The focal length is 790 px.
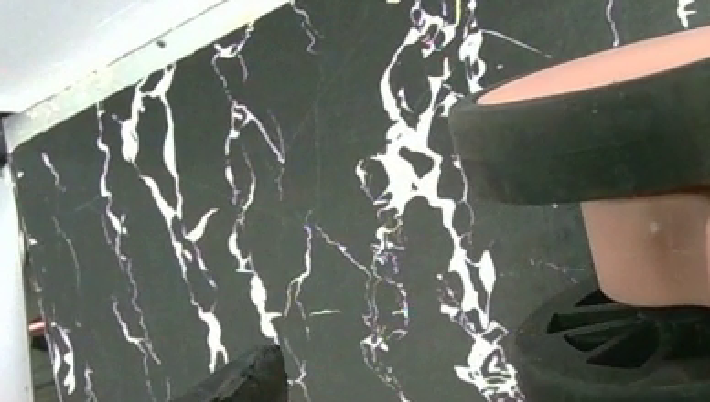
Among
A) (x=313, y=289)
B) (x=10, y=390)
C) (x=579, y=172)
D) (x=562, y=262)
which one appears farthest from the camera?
(x=10, y=390)

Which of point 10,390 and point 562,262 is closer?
point 562,262

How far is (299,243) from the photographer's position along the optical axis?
357 millimetres

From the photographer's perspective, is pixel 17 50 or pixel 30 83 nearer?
pixel 17 50

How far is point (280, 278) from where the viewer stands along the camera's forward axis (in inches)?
14.28

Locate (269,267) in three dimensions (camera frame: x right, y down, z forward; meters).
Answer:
(-0.037, 0.031, 0.366)

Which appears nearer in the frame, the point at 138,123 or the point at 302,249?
the point at 302,249

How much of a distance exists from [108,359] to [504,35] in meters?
0.263

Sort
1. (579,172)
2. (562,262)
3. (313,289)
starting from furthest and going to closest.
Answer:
(313,289), (562,262), (579,172)

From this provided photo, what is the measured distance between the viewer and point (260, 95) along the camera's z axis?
0.372 meters

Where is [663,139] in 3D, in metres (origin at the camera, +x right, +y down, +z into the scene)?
(0.037, -0.007, 0.092)

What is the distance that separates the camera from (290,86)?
36.3 cm

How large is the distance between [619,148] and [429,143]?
0.749ft

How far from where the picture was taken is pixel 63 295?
0.444 metres

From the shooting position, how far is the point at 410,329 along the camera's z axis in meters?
0.324

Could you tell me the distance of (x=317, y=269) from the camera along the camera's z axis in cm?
35.1

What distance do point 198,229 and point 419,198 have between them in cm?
12.2

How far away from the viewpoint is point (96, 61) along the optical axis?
1.427 feet

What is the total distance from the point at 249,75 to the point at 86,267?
14.2cm

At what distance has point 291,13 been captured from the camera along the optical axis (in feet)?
1.192

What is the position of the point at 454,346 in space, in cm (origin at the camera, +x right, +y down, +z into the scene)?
(4.1, 5.8, 31.3)

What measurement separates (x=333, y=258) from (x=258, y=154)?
0.062 metres

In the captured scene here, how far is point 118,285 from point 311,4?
17.6 cm
